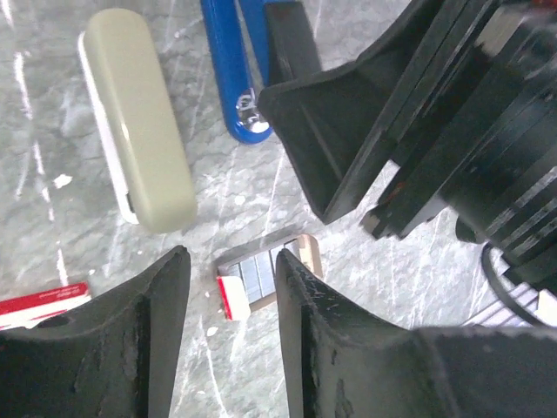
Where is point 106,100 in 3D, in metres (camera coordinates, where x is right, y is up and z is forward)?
(-0.078, 0.049, 0.164)

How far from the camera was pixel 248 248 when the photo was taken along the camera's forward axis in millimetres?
272

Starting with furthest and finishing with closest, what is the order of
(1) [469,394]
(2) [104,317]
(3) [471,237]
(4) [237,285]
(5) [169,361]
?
(3) [471,237]
(4) [237,285]
(5) [169,361]
(2) [104,317]
(1) [469,394]

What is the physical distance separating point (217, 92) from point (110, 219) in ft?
0.336

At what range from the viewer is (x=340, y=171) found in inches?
6.13

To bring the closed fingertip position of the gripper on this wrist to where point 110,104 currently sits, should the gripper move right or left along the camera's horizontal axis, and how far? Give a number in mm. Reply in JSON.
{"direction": "left", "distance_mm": 56}

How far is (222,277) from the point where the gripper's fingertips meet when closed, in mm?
101

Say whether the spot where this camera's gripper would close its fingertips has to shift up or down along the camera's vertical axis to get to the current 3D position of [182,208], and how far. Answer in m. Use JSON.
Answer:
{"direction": "up", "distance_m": 0.019}

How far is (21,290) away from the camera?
0.605 ft

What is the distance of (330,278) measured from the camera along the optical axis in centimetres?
33.0

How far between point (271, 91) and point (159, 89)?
0.171 ft

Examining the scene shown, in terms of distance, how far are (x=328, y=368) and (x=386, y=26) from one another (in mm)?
328

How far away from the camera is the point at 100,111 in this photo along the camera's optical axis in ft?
0.622

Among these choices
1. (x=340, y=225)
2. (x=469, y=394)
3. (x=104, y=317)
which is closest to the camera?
(x=469, y=394)

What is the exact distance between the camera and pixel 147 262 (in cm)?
22.5

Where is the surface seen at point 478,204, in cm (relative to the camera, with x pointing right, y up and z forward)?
(6.6, 0.2, 13.1)

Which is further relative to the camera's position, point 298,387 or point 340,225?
point 340,225

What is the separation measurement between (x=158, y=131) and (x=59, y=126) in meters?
0.060

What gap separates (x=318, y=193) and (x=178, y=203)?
0.215ft

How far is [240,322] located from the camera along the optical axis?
27.8 cm

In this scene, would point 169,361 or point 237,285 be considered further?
point 237,285

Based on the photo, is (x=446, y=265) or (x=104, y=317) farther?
(x=446, y=265)

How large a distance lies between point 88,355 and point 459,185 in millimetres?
124

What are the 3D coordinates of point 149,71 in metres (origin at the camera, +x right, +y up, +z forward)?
(-0.060, 0.063, 0.168)

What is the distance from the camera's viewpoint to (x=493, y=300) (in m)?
0.545

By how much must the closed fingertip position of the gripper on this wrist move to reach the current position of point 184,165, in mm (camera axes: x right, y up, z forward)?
(-26, 39, 30)

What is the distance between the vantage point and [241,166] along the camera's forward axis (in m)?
0.256
